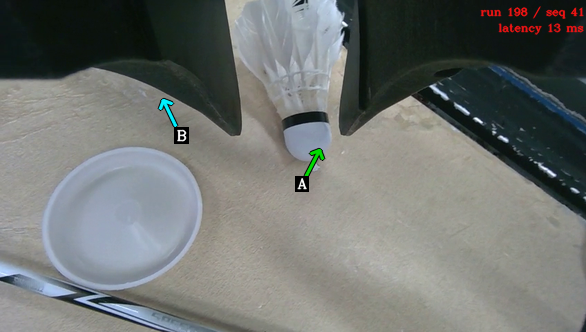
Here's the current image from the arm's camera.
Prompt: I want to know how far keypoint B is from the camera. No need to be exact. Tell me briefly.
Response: Its depth is about 177 mm.

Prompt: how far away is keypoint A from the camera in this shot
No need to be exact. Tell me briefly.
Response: That's 169 mm.

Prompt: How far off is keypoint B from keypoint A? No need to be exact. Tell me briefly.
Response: 97 mm

